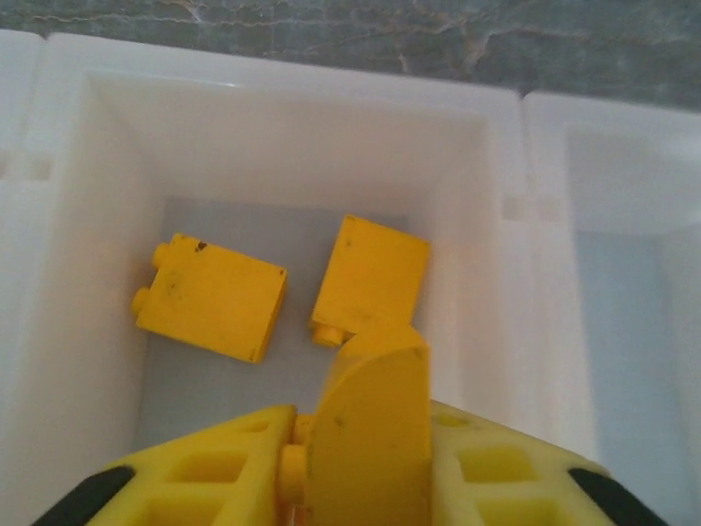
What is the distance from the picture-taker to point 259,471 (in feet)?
0.209

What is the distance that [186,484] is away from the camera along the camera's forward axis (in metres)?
0.061

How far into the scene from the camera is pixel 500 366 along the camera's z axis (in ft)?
0.328

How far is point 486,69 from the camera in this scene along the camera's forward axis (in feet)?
0.708

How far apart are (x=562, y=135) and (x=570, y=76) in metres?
0.138

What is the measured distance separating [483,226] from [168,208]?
12.0 centimetres

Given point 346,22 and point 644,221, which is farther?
point 346,22

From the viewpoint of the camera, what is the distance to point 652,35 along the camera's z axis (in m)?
0.237

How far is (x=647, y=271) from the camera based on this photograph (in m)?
0.196

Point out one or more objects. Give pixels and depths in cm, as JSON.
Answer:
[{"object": "curved yellow lego", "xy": [372, 427], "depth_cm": 6.5}]

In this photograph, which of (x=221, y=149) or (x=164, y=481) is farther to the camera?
(x=221, y=149)

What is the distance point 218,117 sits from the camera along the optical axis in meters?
0.115

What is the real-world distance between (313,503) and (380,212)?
0.416 feet

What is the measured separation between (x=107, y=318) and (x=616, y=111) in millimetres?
154

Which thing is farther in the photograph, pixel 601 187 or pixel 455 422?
pixel 601 187

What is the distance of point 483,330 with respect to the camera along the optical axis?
0.109 m

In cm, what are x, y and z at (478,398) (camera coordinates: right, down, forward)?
(3.4, 3.4, 10.9)

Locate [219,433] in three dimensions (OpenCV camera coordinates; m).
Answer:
(-0.022, 0.030, 0.076)
